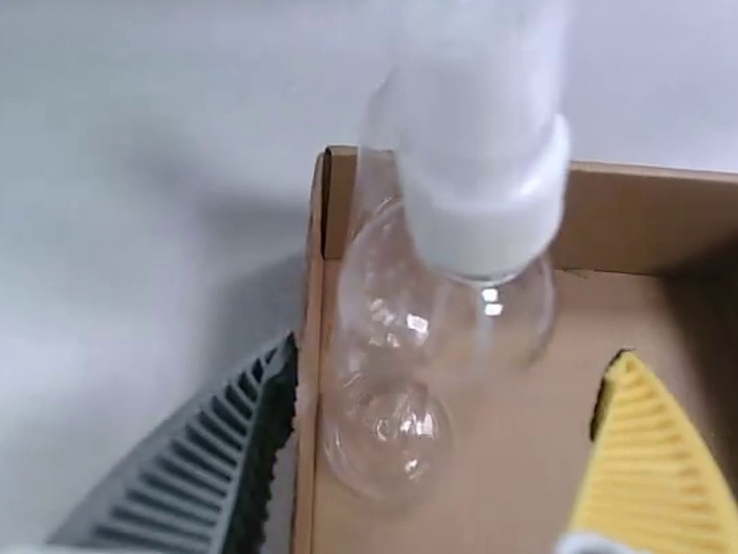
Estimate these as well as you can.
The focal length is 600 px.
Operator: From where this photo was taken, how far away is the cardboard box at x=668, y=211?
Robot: Close to 20.6 cm.
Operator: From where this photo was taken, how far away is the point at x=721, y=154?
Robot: Close to 29.1 cm.
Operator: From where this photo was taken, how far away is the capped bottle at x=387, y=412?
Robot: Close to 19.3 cm.
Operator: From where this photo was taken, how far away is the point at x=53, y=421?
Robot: Close to 18.3 cm.
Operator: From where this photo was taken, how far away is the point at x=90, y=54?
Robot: Close to 27.6 cm.
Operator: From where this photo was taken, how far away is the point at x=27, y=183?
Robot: Close to 23.3 cm.
